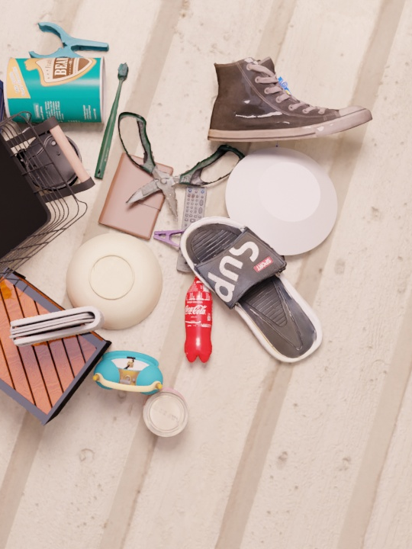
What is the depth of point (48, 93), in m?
1.018
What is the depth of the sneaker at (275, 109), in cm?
102.3
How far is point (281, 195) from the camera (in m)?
1.031
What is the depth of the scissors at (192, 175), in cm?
108.6
